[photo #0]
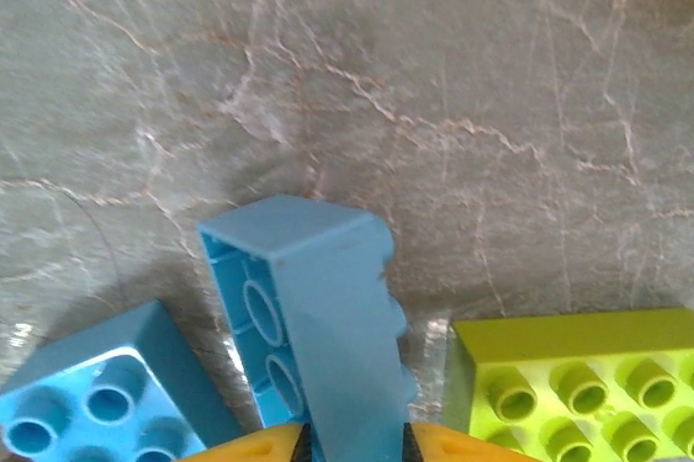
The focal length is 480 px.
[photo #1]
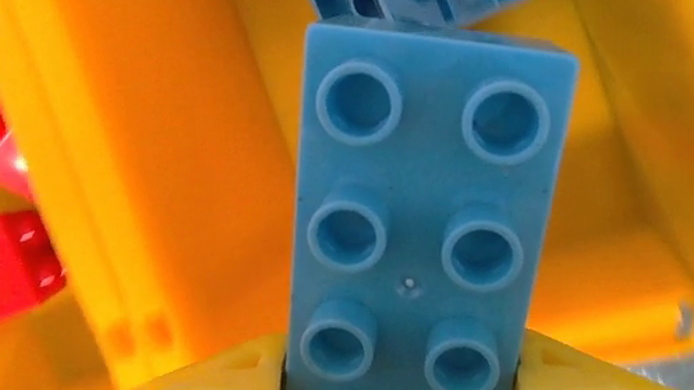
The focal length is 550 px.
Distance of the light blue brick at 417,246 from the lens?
7.3 cm
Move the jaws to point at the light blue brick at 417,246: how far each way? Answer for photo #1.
right: 0.2 cm / up: 3.0 cm
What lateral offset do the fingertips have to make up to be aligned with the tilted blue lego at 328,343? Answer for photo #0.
left: 0.5 cm
